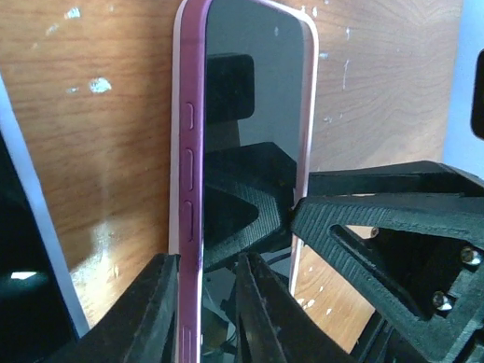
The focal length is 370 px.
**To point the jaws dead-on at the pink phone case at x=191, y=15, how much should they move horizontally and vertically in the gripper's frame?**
0.2 in to the left and 2.4 in up

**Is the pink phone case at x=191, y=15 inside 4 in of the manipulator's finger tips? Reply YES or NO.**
YES

